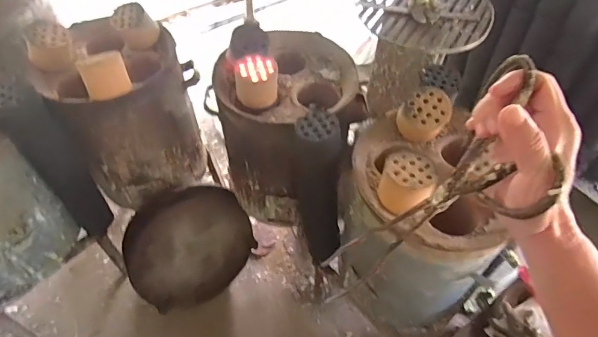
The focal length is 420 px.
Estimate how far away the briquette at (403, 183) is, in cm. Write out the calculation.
Edge pixels: (400, 150), (400, 215)
Real size ~ 12.4 cm
Size in pixels = 215 - 150 = 65 px
Depth = focal length * real size / size in pixels = 420 * 12.4 / 65 = 80.1 cm
